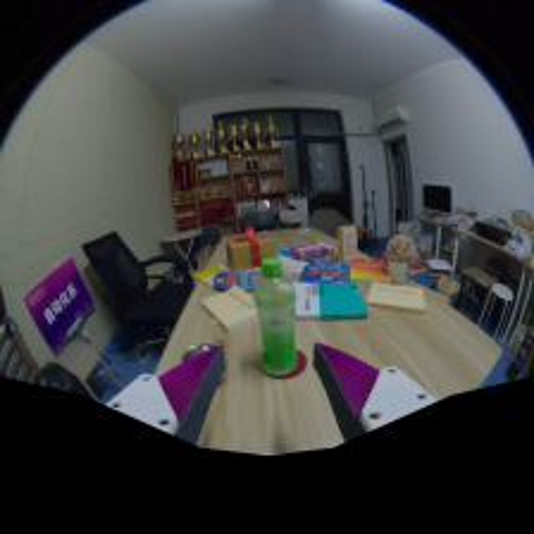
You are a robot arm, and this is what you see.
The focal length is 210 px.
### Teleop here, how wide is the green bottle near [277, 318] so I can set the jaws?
Around 5.2 cm across.

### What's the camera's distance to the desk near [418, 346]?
32.8 cm, roughly.

